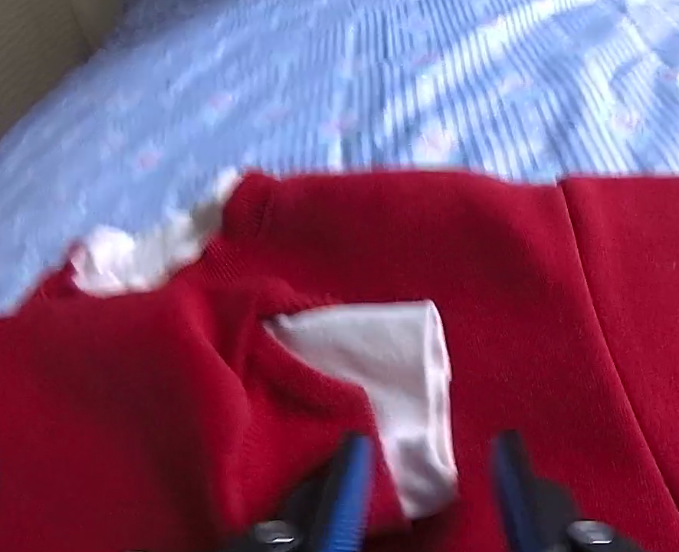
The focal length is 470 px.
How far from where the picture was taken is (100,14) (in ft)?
5.785

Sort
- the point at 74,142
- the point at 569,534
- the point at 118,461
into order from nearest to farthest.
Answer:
the point at 569,534 → the point at 118,461 → the point at 74,142

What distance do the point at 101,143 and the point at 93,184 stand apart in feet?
0.293

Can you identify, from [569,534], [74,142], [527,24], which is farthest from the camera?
[74,142]

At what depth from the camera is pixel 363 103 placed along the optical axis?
0.263m

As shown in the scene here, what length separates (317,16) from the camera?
0.429 meters

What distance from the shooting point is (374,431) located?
0.127 meters

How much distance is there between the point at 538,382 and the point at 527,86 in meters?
0.184

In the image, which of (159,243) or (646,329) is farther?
(159,243)

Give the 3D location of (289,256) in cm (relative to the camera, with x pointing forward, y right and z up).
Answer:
(18.8, -2.0, 0.8)

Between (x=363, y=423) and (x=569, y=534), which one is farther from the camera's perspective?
(x=363, y=423)

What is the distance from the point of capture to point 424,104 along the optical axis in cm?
24.4

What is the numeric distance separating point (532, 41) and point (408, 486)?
284 mm

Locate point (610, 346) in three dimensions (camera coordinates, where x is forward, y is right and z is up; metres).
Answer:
(0.124, 0.081, -0.020)

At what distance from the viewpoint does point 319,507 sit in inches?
3.24

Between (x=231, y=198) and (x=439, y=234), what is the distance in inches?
3.97

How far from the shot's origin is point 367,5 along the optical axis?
0.411 meters

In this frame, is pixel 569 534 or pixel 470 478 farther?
pixel 470 478

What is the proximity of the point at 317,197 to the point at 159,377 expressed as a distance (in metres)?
0.093

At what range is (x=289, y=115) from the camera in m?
0.286

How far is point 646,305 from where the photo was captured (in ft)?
0.418

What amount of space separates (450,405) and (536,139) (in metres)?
0.143

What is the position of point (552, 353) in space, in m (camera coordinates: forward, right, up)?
(0.129, 0.063, -0.023)
